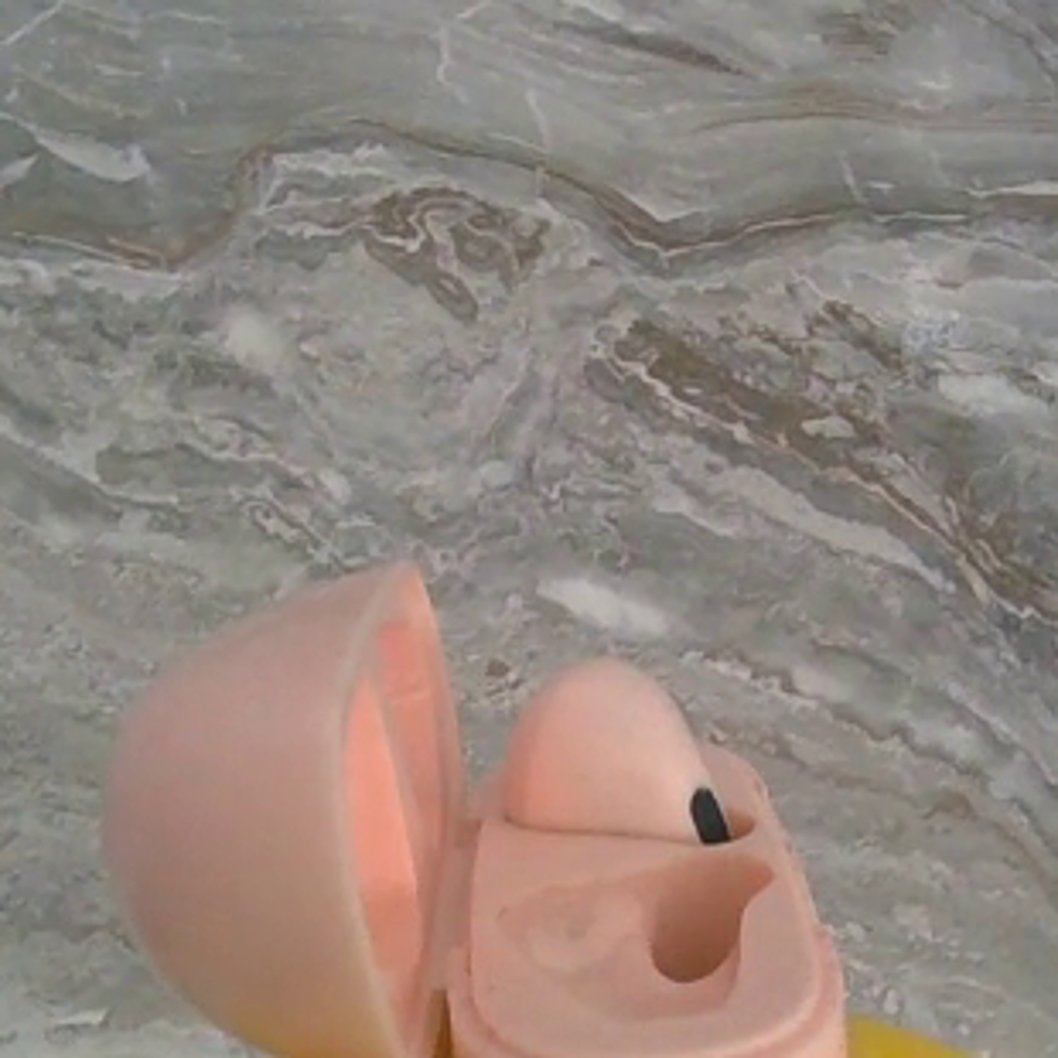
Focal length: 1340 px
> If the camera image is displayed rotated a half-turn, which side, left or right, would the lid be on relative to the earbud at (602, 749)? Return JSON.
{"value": "right"}
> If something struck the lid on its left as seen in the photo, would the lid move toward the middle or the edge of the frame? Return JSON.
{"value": "the middle"}
